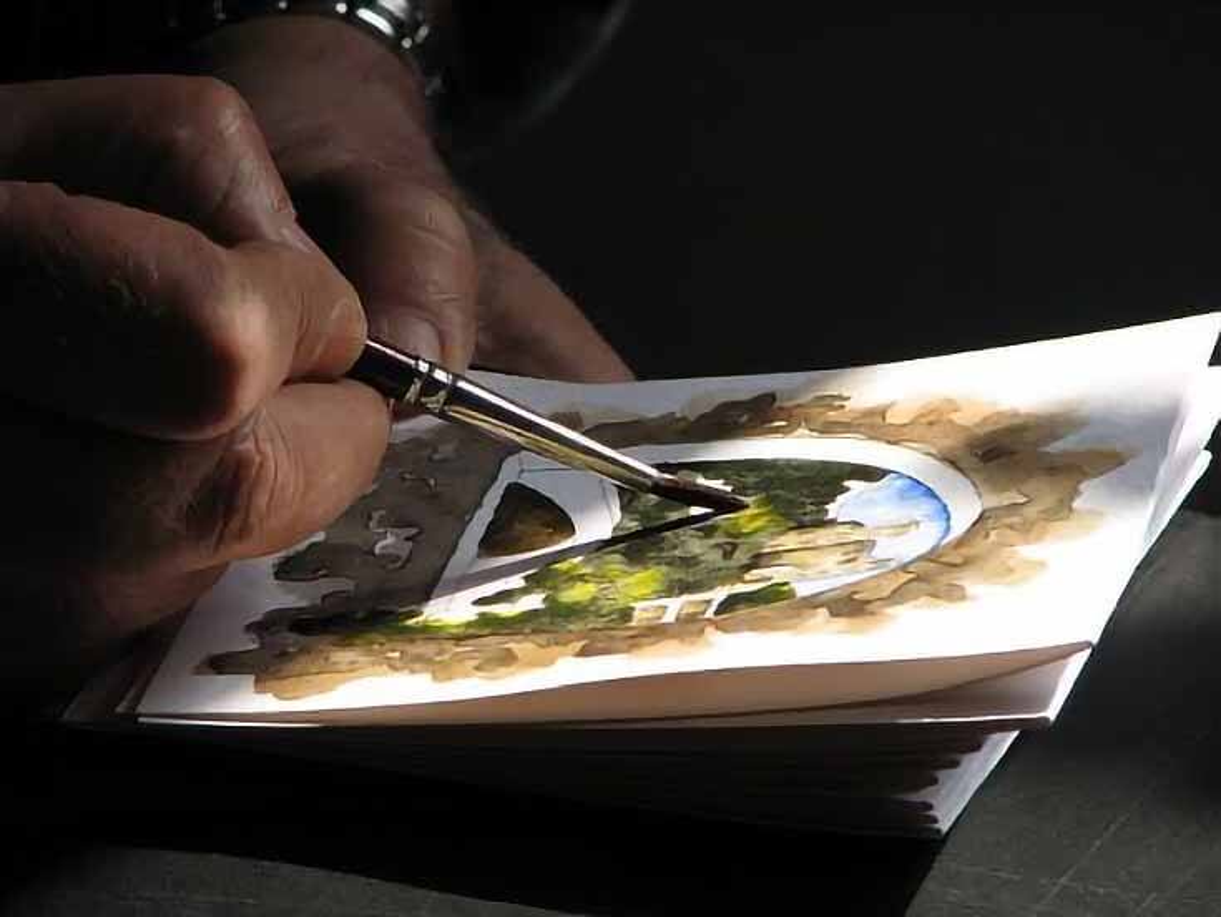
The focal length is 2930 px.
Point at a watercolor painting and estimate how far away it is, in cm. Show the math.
Location: (655, 559)
Edge pixels: (196, 671), (1120, 459)
Apparent span = √((1120 − 196)² + (671 − 459)²) = 948 px
True span ≈ 12.7 cm
Distance = focal length × true span ÷ apparent span = 2930 × 12.7 ÷ 948 = 39.3 cm
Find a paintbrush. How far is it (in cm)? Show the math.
Location: (520, 426)
Edge pixels: (357, 359), (740, 509)
Apparent span = √((740 − 357)² + (509 − 359)²) = 411 px
True span ≈ 5.6 cm
Distance = focal length × true span ÷ apparent span = 2930 × 5.6 ÷ 411 = 39.9 cm
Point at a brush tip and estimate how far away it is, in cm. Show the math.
Location: (698, 495)
Edge pixels: (653, 485), (748, 505)
Apparent span = √((748 − 653)² + (505 − 485)²) = 97 px
True span ≈ 1.3 cm
Distance = focal length × true span ÷ apparent span = 2930 × 1.3 ÷ 97 = 39.3 cm
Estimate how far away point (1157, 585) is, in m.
0.404
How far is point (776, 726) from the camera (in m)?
0.340
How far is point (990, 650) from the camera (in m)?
0.338
